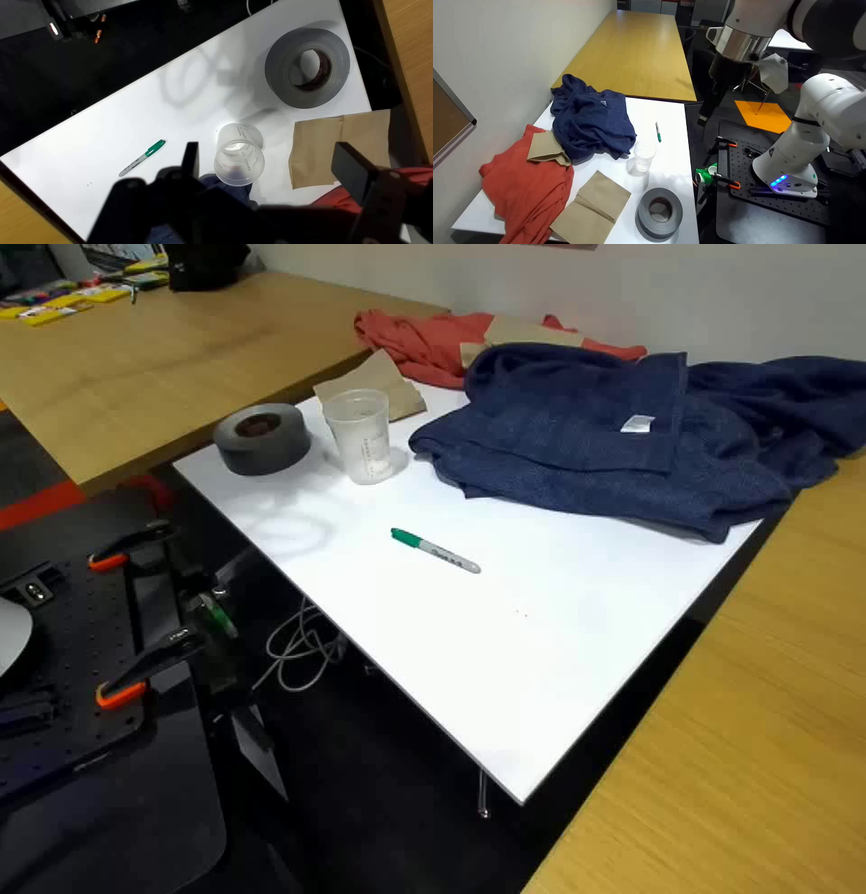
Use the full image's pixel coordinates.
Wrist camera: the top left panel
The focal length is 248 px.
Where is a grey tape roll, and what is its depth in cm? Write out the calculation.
Position in the image: (279, 73)
Edges: (279, 38), (335, 94)
Size in pixels = sqrt((335 - 279)^2 + (94 - 38)^2) = 79 px
Real size ≈ 16.7 cm
Distance = focal length * real size / size in pixels = 248 * 16.7 / 79 = 52.4 cm
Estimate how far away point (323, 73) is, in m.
0.524
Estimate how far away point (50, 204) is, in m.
0.597
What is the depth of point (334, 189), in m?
0.649
